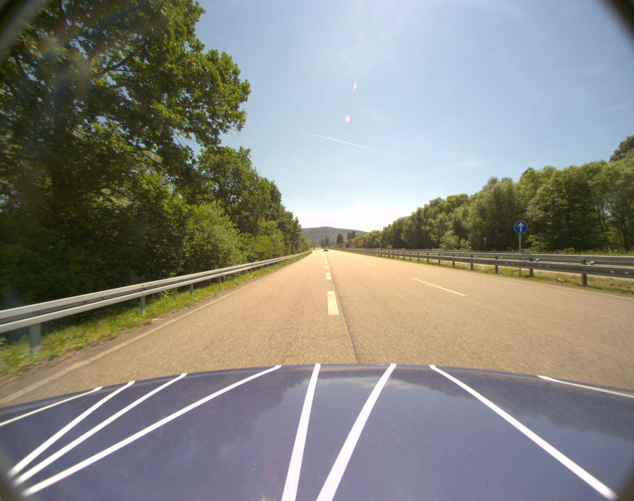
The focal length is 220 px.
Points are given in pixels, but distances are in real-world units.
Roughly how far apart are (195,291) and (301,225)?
42.8 m

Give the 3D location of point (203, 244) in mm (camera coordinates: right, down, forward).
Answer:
(-5469, -404, 10629)

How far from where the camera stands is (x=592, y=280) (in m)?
8.33

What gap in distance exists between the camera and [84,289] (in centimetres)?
604

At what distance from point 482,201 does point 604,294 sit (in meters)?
40.5

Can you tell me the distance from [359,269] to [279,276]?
6153 millimetres

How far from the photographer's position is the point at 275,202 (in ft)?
116

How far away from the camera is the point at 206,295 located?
25.7ft

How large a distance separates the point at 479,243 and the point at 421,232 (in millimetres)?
20907

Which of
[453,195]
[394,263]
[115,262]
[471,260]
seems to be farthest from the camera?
[453,195]

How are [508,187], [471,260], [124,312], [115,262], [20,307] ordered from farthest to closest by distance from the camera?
[508,187]
[471,260]
[115,262]
[124,312]
[20,307]

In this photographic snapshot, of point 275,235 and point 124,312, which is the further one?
point 275,235

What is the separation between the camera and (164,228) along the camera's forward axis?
35.5 ft

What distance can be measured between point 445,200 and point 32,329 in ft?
238

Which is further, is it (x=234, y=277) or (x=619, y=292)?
(x=234, y=277)

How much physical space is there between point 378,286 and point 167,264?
29.9 feet

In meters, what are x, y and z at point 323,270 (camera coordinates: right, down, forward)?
(0.37, 1.29, 16.00)

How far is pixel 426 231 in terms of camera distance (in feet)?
187

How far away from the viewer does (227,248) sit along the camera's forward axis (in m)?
11.0

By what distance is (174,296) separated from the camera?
8.87m

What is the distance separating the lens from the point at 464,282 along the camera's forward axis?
956 cm

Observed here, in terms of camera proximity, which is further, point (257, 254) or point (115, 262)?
point (257, 254)

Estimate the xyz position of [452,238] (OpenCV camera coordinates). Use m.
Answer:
(29.64, -3.21, 49.17)
